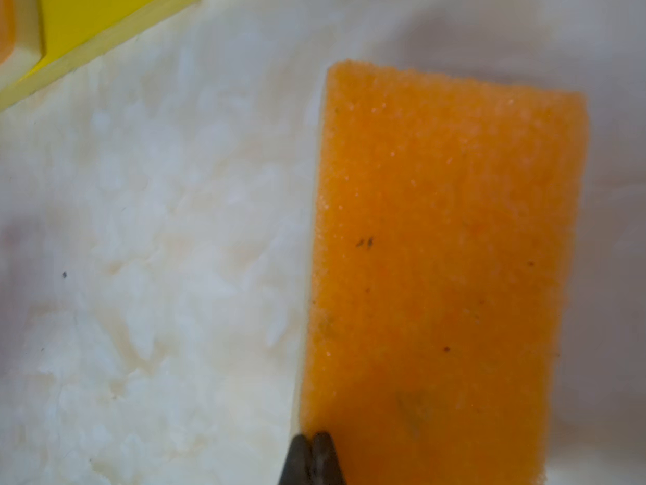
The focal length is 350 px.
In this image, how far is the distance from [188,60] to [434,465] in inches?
7.54

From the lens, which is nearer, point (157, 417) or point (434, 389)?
point (434, 389)

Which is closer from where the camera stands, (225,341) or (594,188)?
(594,188)

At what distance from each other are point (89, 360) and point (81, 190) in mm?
108

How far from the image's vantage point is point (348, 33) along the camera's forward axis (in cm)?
13.9

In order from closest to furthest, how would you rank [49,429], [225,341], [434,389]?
[434,389]
[225,341]
[49,429]

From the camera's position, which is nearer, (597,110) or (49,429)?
(597,110)

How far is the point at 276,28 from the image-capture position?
15.3cm

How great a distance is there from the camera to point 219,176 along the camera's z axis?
0.563 feet

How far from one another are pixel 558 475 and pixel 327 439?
0.081 meters

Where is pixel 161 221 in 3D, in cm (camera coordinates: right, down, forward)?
(-9.1, -1.1, 19.2)

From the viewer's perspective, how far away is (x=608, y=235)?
104 millimetres

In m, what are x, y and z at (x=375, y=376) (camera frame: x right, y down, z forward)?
(0.013, 0.032, 0.089)

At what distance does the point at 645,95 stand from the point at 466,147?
2.10 inches

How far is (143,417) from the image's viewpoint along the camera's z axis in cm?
20.6

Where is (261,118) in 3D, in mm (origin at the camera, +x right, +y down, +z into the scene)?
(-28, -52, 159)

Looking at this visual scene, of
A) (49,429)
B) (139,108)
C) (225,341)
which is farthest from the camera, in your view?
(49,429)

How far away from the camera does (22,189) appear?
0.263 meters

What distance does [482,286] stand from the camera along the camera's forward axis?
3.65 inches

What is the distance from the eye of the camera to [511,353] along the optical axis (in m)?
0.093

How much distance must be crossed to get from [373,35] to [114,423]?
255 millimetres

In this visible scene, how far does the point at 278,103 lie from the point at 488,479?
0.145 metres

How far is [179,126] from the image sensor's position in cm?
18.3
